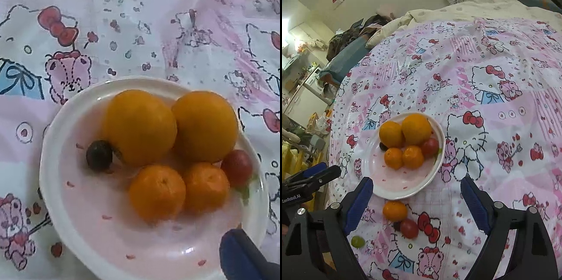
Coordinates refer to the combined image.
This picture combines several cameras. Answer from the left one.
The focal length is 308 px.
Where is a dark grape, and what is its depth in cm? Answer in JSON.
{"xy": [99, 154], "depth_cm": 24.0}
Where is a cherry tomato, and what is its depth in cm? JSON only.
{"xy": [237, 168], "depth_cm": 24.7}
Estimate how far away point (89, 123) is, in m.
0.257
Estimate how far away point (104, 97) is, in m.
0.266
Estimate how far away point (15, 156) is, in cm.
22.6
